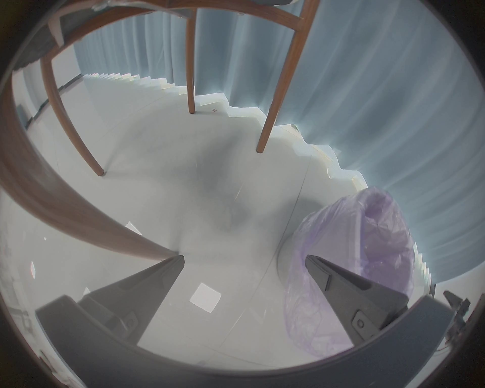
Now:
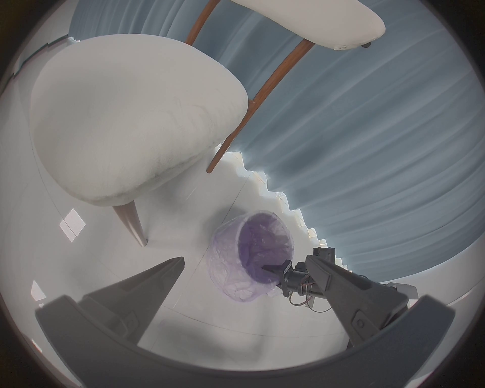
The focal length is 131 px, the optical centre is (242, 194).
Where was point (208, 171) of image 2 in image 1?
[259, 150]
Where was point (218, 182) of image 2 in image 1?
[275, 163]
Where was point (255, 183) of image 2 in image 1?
[321, 162]
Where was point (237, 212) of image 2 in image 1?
[308, 204]
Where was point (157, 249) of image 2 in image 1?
[194, 267]
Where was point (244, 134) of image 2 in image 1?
[295, 96]
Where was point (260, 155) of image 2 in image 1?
[324, 118]
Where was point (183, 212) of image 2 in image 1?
[231, 208]
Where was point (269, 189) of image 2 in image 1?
[342, 167]
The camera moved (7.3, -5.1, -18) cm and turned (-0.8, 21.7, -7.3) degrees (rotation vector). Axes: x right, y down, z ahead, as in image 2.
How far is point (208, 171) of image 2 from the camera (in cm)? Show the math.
Same point in image 1: (259, 150)
Lens distortion: small
With the camera's turn undone = (259, 150) rotated by (0.8, -21.7, 7.3) degrees = (215, 147)
Shift in y = 147 - 171 = -24 px
Pixels from centre = 147 - 194 = -47 px
Depth = (focal length · move down - pixels from centre · move ahead) / shift = (131 · (-5.1) - (-47) · (-18)) / (-24) = (-668.1 - 846) / (-24) = -1514.1 / (-24) = 63.1 cm
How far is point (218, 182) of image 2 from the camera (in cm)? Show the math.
Same point in image 1: (275, 163)
Lens distortion: small
With the camera's turn undone = (275, 163) rotated by (0.8, -21.7, 7.3) degrees = (228, 163)
Shift in y = 163 - 182 = -19 px
Pixels from centre = 163 - 194 = -31 px
Depth = (focal length · move down - pixels from centre · move ahead) / shift = (131 · (-5.1) - (-31) · (-18)) / (-19) = (-668.1 - 558) / (-19) = -1226.1 / (-19) = 64.5 cm
